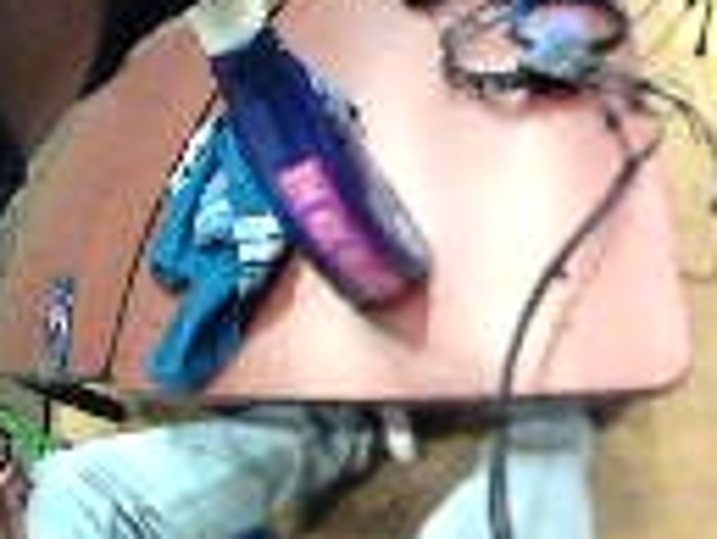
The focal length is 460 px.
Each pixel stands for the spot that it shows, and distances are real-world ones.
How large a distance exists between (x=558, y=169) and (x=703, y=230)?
2.294 feet

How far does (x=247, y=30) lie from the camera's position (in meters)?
0.218

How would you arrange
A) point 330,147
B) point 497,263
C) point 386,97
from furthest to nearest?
point 386,97
point 497,263
point 330,147

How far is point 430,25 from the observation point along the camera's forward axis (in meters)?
0.554

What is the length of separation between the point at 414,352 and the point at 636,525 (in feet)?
2.024

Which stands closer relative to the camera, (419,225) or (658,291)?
(658,291)

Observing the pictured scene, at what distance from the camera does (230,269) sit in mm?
427

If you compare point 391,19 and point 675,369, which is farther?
point 391,19

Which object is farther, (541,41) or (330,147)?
(541,41)

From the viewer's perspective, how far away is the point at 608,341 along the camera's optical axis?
284 mm

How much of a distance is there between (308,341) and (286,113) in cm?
19.3

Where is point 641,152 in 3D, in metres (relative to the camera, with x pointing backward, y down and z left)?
(-0.340, -0.110, -0.242)

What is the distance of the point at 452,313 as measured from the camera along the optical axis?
0.342m

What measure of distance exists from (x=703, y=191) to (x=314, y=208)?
3.214 ft

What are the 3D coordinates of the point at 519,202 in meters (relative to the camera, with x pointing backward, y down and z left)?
(-0.368, -0.058, -0.134)

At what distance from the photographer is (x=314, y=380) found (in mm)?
360

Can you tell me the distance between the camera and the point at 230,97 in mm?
242

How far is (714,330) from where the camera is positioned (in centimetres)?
67.2

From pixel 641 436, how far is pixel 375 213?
690mm

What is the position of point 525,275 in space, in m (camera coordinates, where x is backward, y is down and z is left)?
(-0.334, 0.004, -0.127)

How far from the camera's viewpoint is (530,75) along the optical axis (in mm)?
427

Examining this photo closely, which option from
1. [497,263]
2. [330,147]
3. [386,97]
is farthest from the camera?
[386,97]

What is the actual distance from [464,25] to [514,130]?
22.1 centimetres
